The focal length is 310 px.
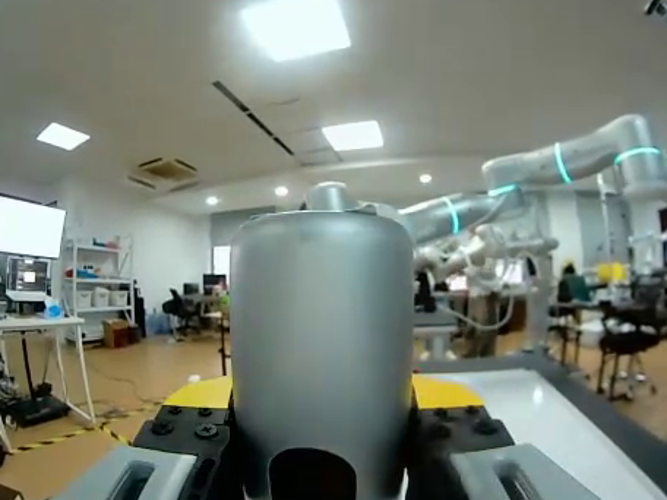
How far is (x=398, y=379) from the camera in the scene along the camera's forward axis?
7.3 centimetres

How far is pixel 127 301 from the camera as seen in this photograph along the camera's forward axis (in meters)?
4.093

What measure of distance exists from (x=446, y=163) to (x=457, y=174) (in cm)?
46.4

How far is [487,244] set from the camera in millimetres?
1491

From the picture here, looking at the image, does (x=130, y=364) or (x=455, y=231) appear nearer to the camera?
(x=455, y=231)

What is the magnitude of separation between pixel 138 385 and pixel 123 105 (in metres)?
2.649

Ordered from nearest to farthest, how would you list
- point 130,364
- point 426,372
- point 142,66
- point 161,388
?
point 426,372 < point 142,66 < point 161,388 < point 130,364

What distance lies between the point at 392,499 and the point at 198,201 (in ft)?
18.253

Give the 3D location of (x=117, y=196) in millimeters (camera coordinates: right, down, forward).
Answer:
(-3553, -870, 4162)

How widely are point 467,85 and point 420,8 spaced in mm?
1050

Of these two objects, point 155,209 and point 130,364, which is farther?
point 155,209

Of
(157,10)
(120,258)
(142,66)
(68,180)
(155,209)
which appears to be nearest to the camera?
(157,10)

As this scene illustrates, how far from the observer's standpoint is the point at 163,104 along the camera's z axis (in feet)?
7.766

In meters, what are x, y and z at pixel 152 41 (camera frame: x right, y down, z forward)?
(-1.293, -1.495, 1.565)

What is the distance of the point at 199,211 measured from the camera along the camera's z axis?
18.184 feet

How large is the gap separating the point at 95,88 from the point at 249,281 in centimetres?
309.4

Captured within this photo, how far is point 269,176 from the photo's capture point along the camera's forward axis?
443.7cm

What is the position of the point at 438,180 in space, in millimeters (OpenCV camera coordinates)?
(1631, -1078, 4559)

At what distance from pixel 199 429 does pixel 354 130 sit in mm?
3473

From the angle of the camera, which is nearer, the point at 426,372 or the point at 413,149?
the point at 426,372

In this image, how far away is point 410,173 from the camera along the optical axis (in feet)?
14.148

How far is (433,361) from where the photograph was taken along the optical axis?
799mm

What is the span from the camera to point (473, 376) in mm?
631
